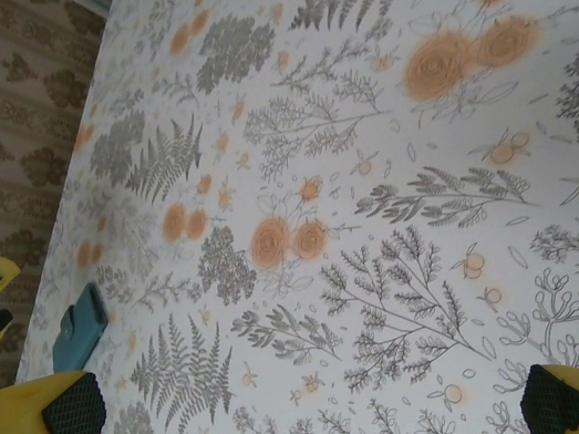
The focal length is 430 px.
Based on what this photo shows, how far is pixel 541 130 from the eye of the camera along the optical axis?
0.217 m

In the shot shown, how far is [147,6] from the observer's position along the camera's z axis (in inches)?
24.89

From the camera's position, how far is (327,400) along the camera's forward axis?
0.270 meters

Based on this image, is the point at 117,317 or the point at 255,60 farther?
the point at 117,317

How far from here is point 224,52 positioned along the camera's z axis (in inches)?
17.85

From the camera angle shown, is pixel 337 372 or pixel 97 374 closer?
pixel 337 372

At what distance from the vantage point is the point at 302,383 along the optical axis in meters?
0.287

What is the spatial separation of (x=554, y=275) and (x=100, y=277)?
494mm

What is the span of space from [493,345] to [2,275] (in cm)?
42.8

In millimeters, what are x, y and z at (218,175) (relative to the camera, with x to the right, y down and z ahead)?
(-66, -39, 409)

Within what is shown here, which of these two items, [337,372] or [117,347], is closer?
[337,372]

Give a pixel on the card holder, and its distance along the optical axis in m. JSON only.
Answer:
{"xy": [85, 324], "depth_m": 0.506}

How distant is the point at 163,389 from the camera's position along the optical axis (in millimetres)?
394

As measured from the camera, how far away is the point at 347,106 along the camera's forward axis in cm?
31.6

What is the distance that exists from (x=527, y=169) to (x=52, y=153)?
2.476 ft

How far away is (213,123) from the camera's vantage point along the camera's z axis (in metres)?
0.438

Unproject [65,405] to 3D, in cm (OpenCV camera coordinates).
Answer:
(-4.2, 3.6, 8.3)

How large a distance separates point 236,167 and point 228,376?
0.585 feet
